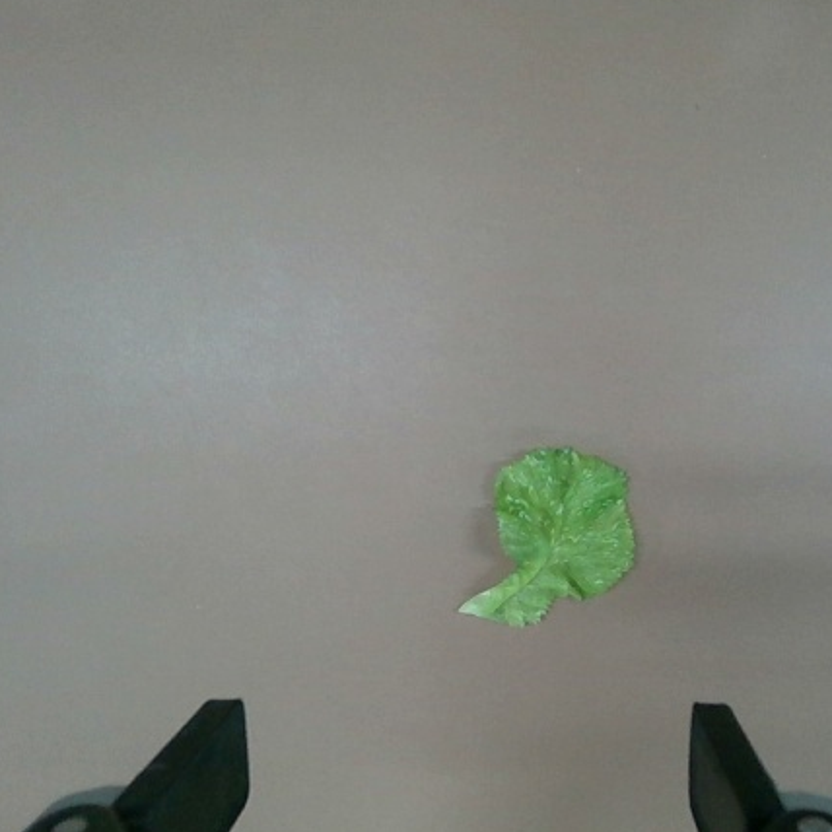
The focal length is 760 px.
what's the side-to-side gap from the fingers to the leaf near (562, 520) 0.048 meters to the right, more or less.
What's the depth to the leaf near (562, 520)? Around 0.609 meters.
